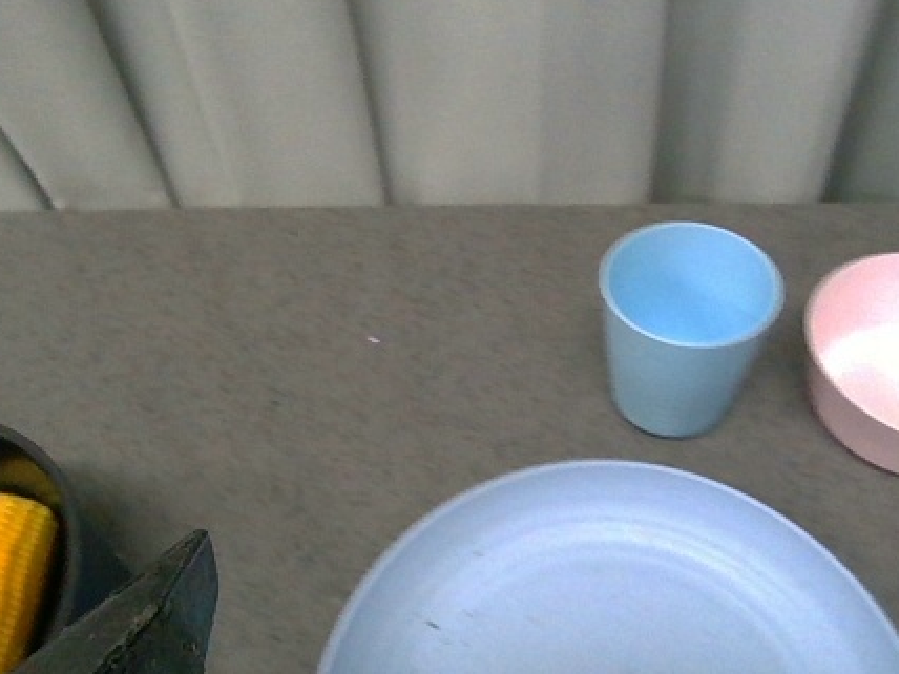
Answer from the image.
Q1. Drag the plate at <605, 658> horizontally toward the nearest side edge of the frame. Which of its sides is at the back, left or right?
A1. left

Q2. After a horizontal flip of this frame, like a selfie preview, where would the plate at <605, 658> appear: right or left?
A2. left

